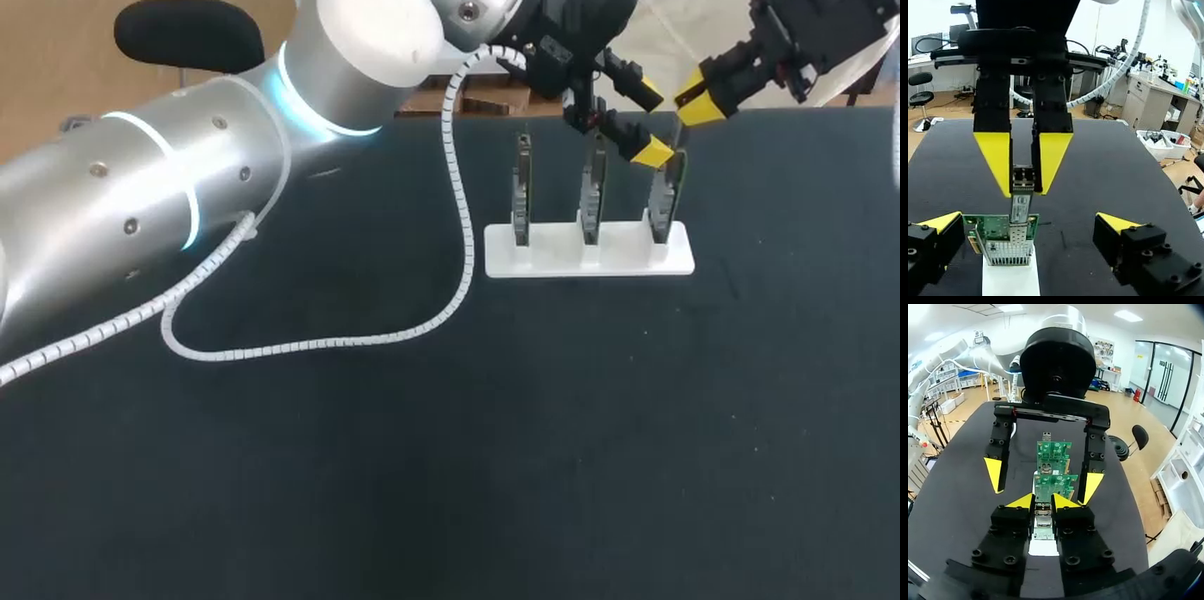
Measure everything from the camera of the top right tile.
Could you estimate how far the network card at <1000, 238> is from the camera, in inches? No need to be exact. 6 inches
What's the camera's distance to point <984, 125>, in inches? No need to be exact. 4 inches
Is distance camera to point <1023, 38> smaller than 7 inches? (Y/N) Y
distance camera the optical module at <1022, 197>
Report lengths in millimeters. 119 millimeters
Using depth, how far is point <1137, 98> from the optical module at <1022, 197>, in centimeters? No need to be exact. 199 centimeters
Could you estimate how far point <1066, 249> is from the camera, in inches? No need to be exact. 10 inches
